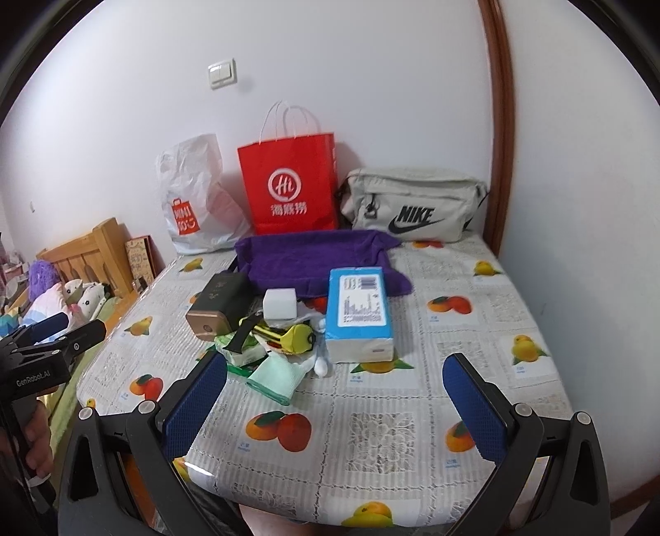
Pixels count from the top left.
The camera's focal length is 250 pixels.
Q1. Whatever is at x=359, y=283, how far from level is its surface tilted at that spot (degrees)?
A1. 1 deg

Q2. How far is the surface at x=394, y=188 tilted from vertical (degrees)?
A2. 32 deg

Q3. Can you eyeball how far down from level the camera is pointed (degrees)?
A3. 33 deg

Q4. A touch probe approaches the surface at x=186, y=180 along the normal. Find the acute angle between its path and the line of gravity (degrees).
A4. 80 deg

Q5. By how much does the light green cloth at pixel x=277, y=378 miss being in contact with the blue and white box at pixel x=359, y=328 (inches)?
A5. 0.8 inches

